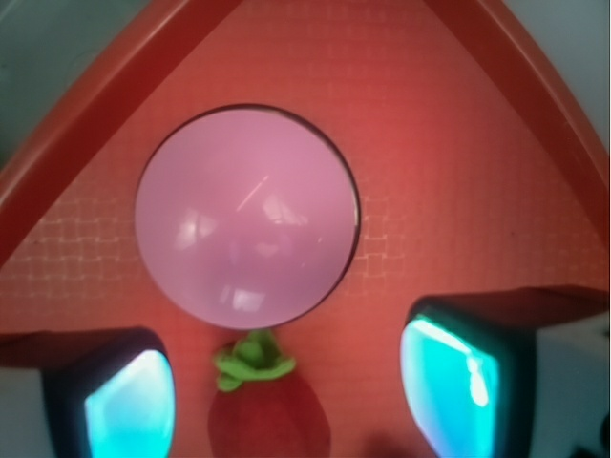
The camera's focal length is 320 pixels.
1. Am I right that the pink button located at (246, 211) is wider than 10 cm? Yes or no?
no
